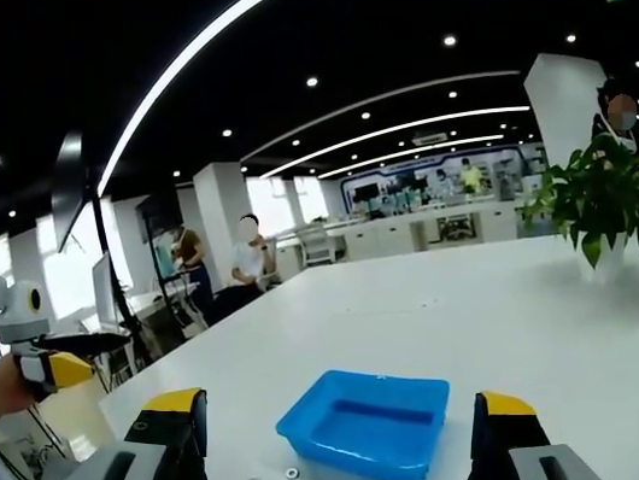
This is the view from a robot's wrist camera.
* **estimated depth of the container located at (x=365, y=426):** 0.243 meters
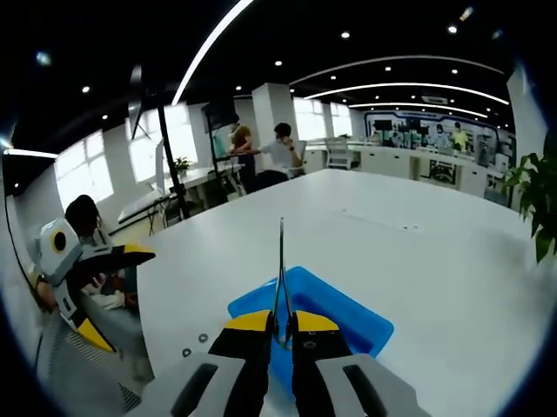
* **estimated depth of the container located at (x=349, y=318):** 0.194 meters
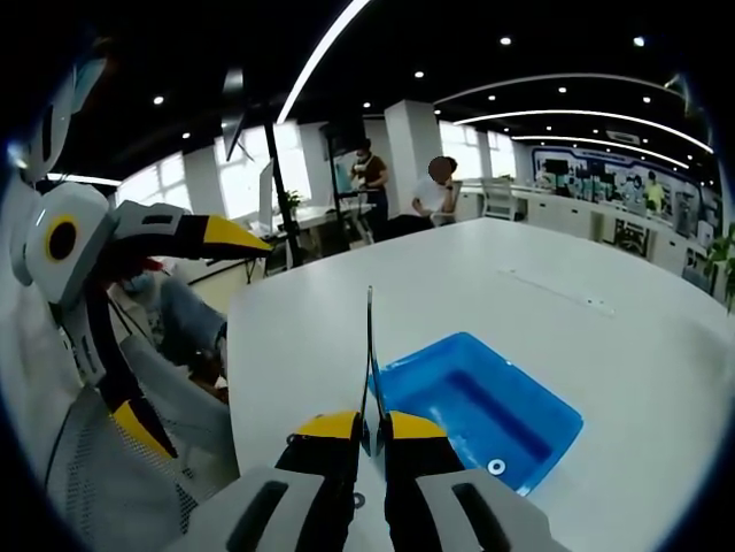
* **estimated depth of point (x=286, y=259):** 2.075 meters
